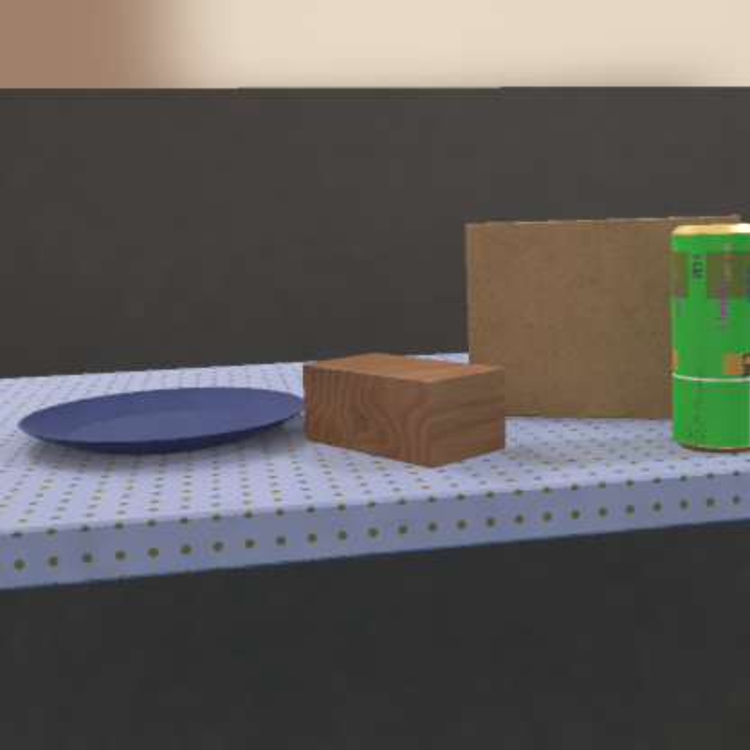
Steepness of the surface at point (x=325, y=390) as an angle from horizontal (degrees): 90
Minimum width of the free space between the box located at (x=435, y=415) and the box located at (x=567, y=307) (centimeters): 6.3
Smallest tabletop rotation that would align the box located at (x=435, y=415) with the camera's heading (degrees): 42
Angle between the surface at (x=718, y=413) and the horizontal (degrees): 90
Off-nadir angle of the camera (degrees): 81
